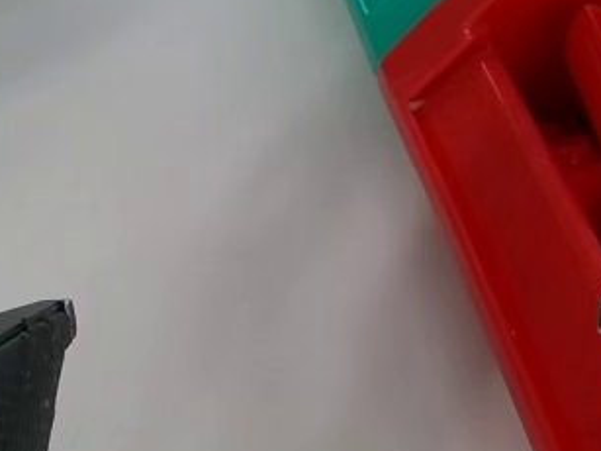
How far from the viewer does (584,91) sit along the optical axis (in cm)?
15.9

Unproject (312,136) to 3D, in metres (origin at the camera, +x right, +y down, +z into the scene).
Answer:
(0.003, -0.025, 0.219)

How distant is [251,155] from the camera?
0.708ft

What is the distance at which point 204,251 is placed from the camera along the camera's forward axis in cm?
20.0

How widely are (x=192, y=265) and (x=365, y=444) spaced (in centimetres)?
6.2

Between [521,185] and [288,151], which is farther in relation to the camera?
[288,151]

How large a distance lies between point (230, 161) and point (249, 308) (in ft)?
0.148

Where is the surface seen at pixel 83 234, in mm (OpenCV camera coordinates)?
(-56, 2, 202)

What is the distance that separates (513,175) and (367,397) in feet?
0.203

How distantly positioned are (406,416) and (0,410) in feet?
0.390

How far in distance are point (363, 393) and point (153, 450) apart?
5.0 centimetres

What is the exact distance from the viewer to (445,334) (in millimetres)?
190

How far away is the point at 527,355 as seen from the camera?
0.487 feet

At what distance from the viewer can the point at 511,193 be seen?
16.0 cm

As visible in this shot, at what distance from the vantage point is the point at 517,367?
14.7 cm

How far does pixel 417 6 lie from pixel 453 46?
0.057ft

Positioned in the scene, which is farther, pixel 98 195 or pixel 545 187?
pixel 98 195

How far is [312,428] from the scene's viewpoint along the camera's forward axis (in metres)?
0.177

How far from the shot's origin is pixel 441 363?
18.6 cm

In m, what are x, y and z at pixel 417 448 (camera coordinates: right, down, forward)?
(0.027, 0.051, 0.176)
